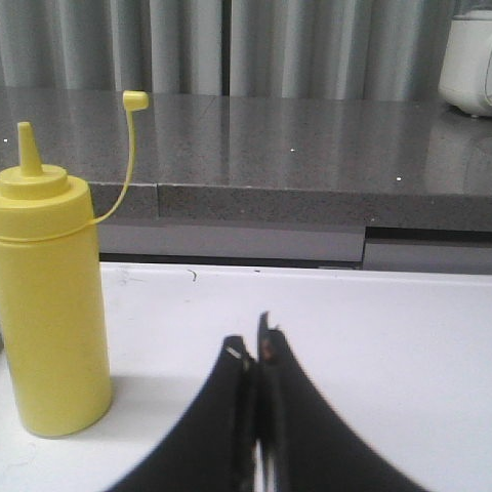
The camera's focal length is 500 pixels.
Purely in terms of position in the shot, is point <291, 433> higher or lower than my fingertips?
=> lower
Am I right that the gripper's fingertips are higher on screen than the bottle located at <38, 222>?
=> no
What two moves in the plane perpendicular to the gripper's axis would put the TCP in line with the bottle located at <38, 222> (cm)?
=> left 11.7 centimetres, down 2.0 centimetres
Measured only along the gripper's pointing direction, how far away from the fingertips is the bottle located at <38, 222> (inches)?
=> 6.4 inches
